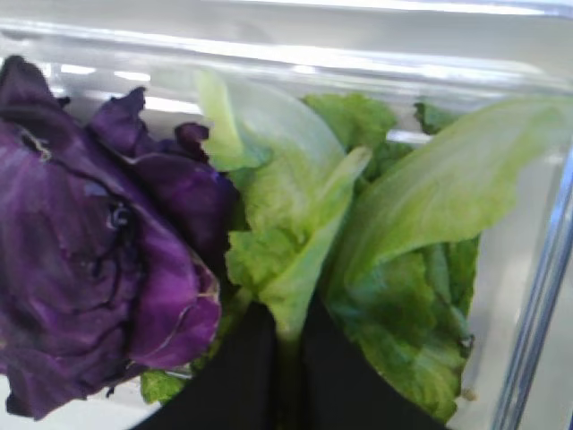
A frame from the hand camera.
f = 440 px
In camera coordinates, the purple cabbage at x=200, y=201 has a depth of 123 millimetres.
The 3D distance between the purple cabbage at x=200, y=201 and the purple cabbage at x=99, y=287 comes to 37 millimetres.
